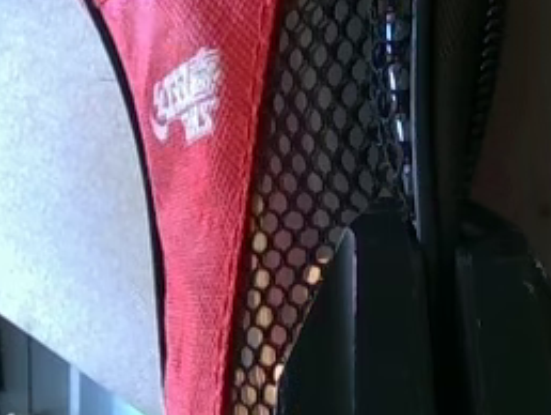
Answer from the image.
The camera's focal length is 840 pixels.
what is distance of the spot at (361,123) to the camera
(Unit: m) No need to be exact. 0.13 m.
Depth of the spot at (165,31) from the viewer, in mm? 167 mm.
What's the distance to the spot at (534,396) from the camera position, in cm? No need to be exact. 8 cm.
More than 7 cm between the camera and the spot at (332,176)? Yes.
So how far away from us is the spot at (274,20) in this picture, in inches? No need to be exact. 6 in.
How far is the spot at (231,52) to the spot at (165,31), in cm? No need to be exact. 2 cm.
